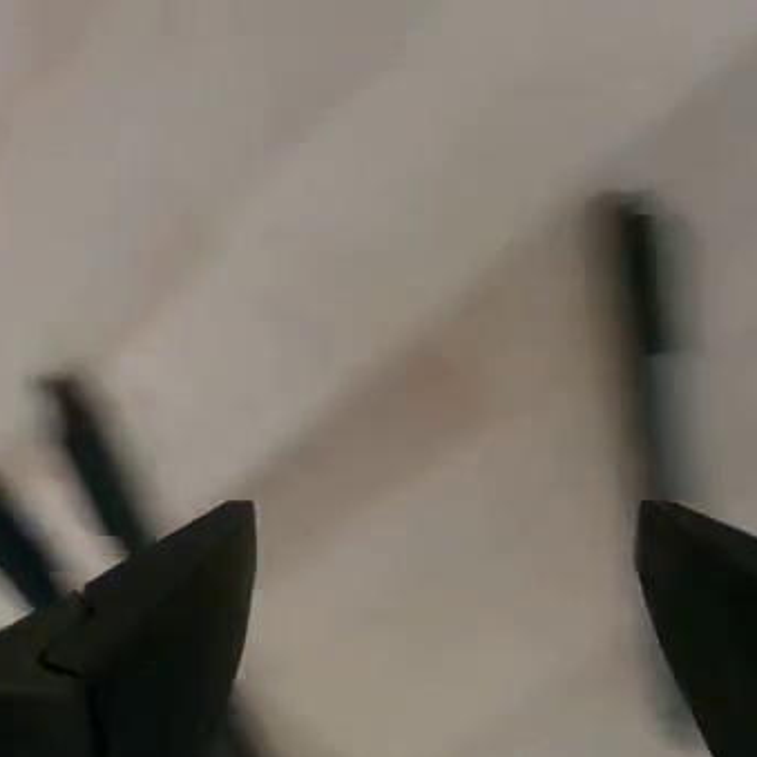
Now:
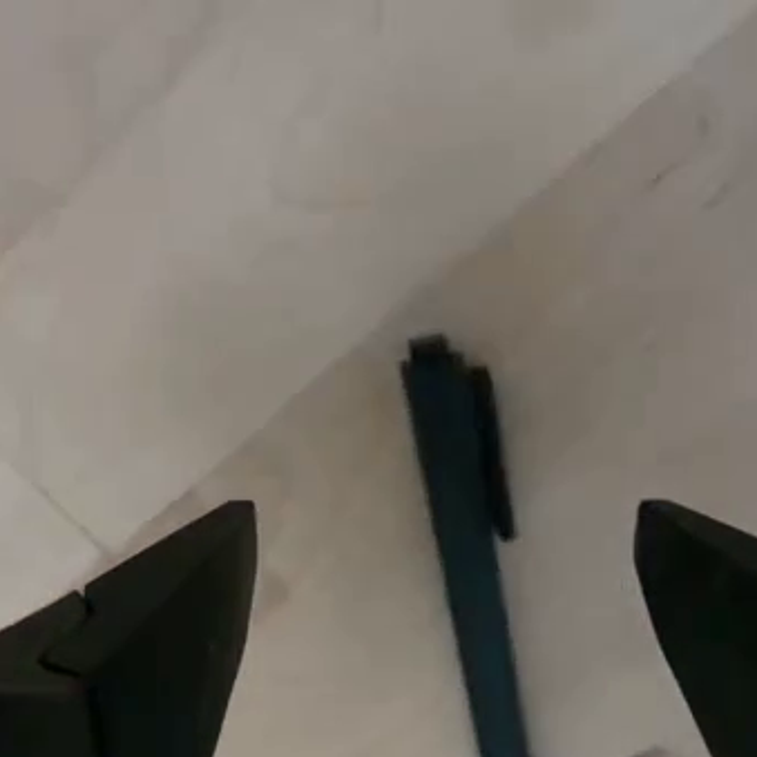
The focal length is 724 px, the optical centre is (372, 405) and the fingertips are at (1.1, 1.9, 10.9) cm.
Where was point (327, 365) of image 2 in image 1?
[533, 214]
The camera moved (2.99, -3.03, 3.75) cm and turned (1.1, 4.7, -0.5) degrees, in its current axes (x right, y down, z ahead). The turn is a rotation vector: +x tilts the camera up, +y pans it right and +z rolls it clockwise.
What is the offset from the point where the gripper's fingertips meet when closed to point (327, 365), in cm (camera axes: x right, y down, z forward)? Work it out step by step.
In image 1: (533, 214)
Lens distortion: small
Without the rotation = (533, 214) rotated by (-1.1, -4.7, 0.5) degrees = (473, 233)
Shift in x = 473 − 327 = 146 px
Pixels from centre = 473 − 372 = 101 px
Depth = (focal length × move right − pixels from centre × move ahead) ÷ shift = (724 × 2.99 − 101 × 3.75) ÷ 146 = (2164.76 − 378.75) ÷ 146 = 1786.01 ÷ 146 = 12.2 cm
Right of the camera = (x − centre x) × depth ÷ focal length = (327 − 372) × 12.2 ÷ 724 = -0.8 cm
Down from the camera = (y − centre y) × depth ÷ focal length = (365 − 405) × 12.2 ÷ 724 = -0.7 cm
From the fingertips = (right, down, depth) − fingertips = (-0.8, -0.7, 12.2) − (1.1, 1.9, 10.9) = (-1.9, -2.6, 1.3) cm
Is that point where the fingertips would close? no
